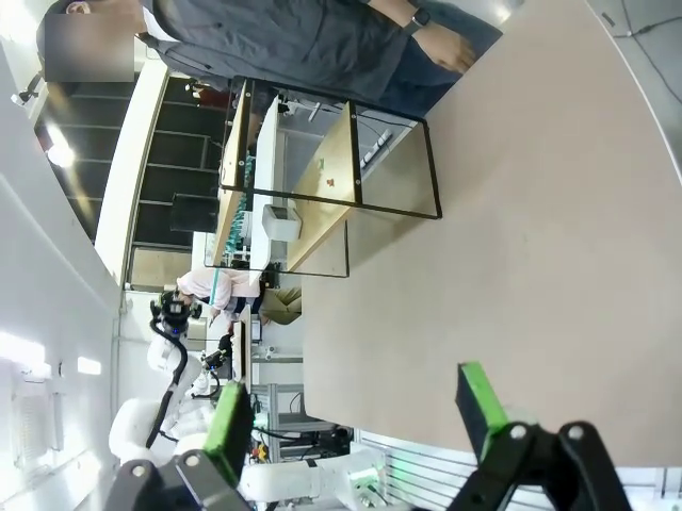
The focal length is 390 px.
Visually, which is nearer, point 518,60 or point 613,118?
point 613,118

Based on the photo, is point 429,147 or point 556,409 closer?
point 556,409

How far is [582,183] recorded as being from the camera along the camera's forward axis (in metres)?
0.356

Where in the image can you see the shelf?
(325, 192)

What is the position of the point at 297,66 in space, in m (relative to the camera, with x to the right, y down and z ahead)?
(-0.070, -0.381, 0.666)

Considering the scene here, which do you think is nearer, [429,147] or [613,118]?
[613,118]

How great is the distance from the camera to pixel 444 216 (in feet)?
1.984

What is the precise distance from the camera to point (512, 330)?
46.7 cm

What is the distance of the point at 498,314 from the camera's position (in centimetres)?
49.1

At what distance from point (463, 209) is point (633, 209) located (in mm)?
291

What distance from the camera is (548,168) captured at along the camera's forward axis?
40.9 centimetres

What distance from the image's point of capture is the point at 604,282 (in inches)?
12.85

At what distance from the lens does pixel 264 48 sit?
2.061 feet

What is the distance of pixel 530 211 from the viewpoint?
44.4cm

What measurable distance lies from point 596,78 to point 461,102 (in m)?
0.256

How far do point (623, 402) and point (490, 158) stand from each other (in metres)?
0.363

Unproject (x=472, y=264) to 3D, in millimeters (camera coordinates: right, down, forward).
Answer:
(201, -5, 544)

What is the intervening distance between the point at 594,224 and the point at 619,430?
0.699 feet
